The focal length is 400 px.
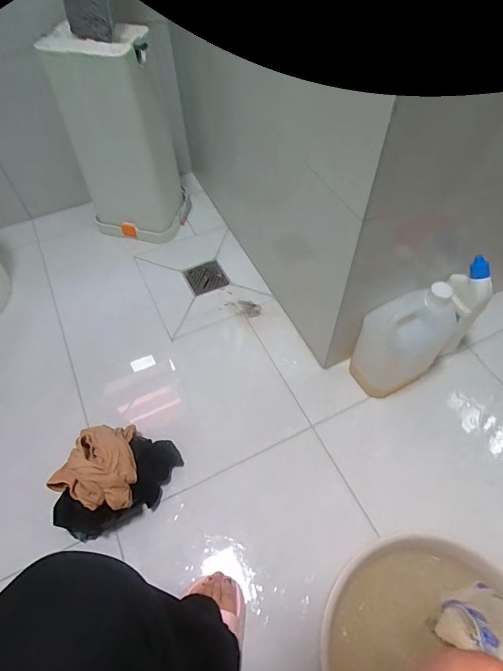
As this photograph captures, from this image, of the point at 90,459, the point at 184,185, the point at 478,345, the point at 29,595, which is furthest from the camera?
the point at 184,185

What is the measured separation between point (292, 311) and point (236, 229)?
328mm

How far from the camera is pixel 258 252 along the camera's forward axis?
1.047 m

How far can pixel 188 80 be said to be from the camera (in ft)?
3.406

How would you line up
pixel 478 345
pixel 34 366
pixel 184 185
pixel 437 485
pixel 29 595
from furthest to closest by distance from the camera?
pixel 184 185
pixel 34 366
pixel 478 345
pixel 437 485
pixel 29 595

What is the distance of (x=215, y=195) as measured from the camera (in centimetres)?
115.9

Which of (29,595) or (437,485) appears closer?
(29,595)

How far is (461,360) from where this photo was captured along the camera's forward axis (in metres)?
0.847

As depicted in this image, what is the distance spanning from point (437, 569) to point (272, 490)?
0.927ft

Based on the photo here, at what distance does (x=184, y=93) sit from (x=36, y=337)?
749mm

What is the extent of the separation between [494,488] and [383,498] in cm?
20.2

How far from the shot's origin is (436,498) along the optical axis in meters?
0.709

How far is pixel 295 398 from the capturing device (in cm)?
82.4

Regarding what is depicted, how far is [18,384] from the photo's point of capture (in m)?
0.948

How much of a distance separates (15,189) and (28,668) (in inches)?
44.83

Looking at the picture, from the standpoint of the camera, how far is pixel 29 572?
0.907ft

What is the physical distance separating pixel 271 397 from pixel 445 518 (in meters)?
0.377

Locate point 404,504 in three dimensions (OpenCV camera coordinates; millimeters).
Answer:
(271, 299, 702)

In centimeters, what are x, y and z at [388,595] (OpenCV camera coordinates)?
(19.8, 37.7, 57.4)

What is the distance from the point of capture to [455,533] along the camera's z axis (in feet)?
2.207

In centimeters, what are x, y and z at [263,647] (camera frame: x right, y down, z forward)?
(1.8, 47.1, 59.9)

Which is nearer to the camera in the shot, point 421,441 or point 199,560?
point 199,560

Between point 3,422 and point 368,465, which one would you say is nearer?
point 368,465
